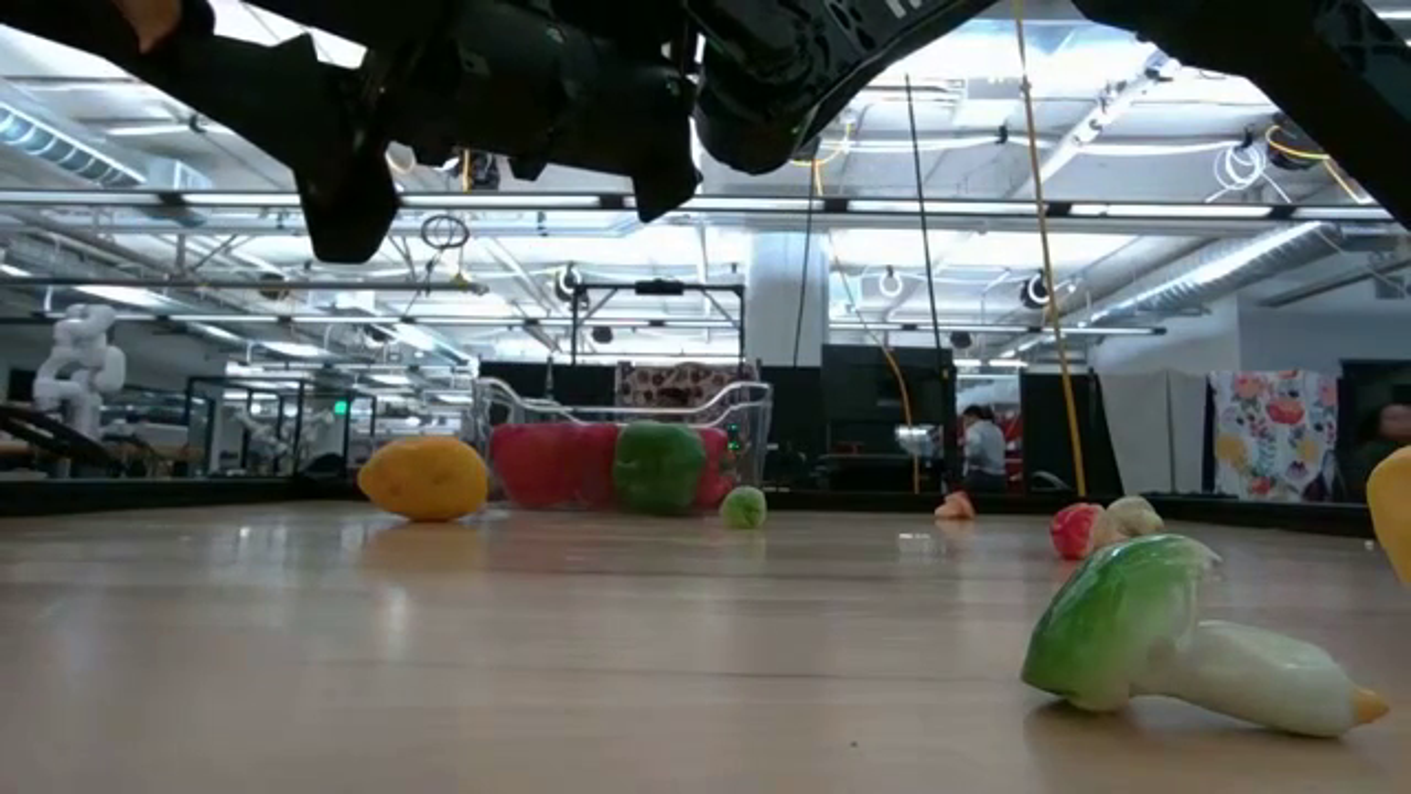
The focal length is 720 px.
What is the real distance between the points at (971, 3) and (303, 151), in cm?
30.3
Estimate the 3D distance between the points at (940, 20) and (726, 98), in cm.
12.0
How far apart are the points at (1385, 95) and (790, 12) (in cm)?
29.6
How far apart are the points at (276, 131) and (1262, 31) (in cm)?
44.7
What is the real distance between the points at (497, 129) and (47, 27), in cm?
12.8
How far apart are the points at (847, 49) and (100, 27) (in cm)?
25.9
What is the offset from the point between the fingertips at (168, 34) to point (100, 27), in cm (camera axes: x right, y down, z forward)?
-0.8, 0.6, -1.5
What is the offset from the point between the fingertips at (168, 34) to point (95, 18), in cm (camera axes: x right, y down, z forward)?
-0.7, 0.4, -1.7
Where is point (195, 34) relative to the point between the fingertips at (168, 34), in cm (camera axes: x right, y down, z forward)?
-0.9, -1.2, 2.4
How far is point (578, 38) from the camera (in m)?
0.286
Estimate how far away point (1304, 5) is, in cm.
33.7
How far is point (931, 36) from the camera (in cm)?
35.6
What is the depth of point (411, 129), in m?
0.276
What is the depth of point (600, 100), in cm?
29.2
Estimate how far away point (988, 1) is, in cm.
35.9
